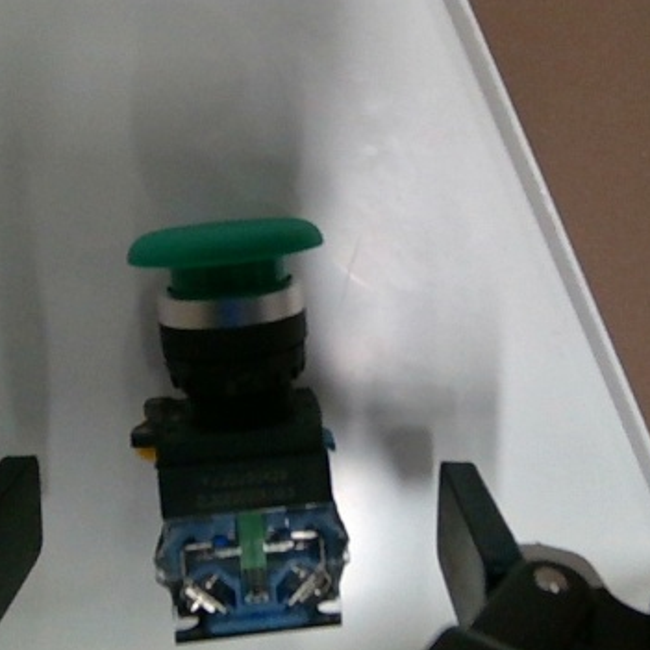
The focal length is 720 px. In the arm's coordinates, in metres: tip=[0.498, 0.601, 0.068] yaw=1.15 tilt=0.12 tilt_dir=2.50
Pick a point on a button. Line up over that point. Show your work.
Button: at (236, 404)
Spot straight below the gripper: (246, 482)
Offset right in the image ~ -0.002 m
Offset up in the image ~ 0.023 m
Image right, in the arm's axes = (cos(yaw), sin(yaw)) = (cos(1.15), sin(1.15)) = (0.408, 0.913)
Image up, in the arm's axes = (-sin(yaw), cos(yaw)) = (-0.913, 0.408)
Move = offset right * image right + offset up * image up = -0.002 * (0.408, 0.913) + 0.023 * (-0.913, 0.408) = (-0.022, 0.008) m
Target = tip + move = (0.498, 0.601) + (-0.022, 0.008) = (0.476, 0.609) m
Length of the move = sqrt((-0.022)**2 + 0.008**2) = 0.023 m
Lined up before moving (within 0.02 m)? 0.023 >= 0.02, so no
